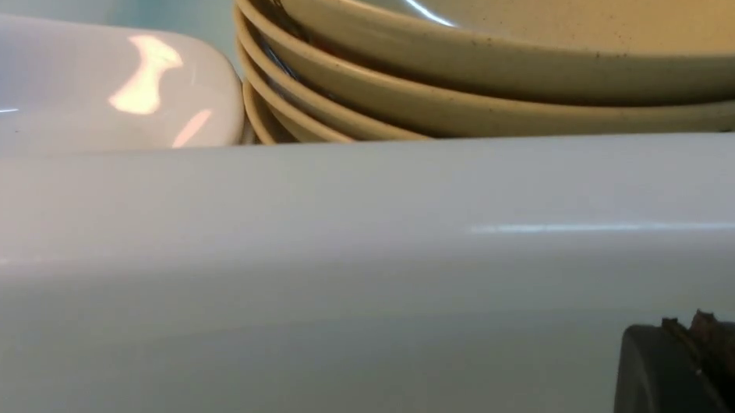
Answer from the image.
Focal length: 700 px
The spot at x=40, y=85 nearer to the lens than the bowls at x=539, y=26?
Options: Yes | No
Yes
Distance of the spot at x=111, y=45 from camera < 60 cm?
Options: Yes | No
Yes
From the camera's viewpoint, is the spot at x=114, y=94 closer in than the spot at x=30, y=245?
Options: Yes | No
No
